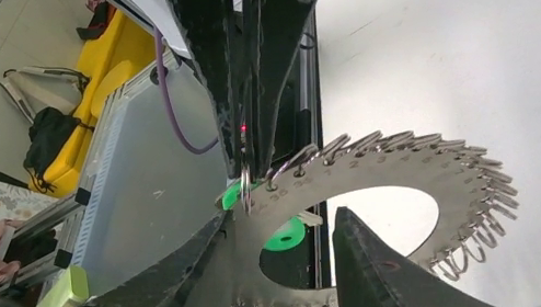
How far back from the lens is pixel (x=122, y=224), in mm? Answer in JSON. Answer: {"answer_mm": 738}
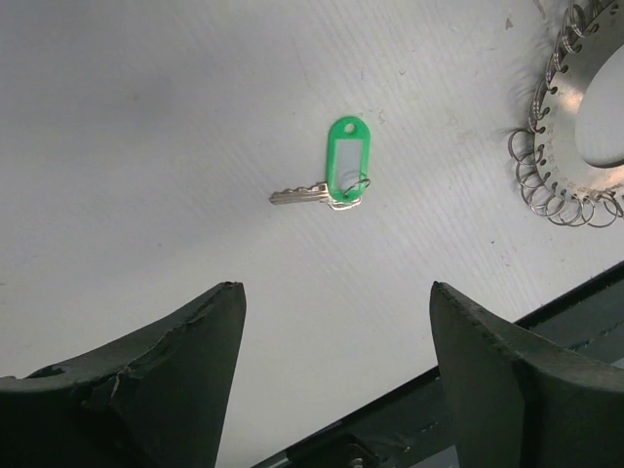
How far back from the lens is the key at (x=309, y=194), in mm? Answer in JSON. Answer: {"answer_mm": 244}
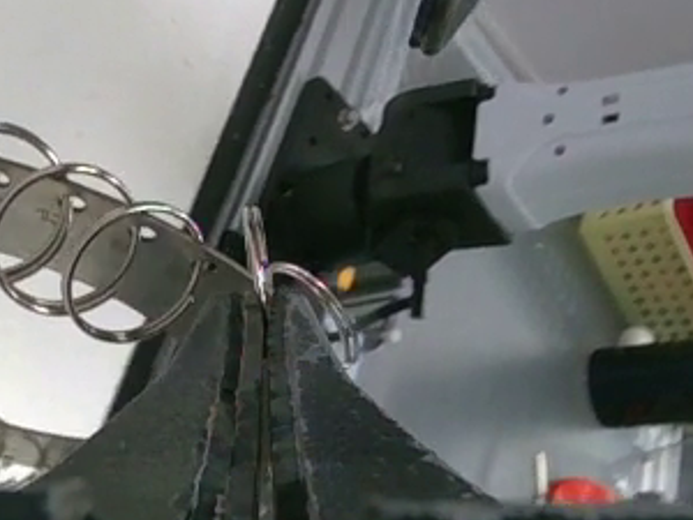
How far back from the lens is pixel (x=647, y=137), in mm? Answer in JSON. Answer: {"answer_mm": 449}
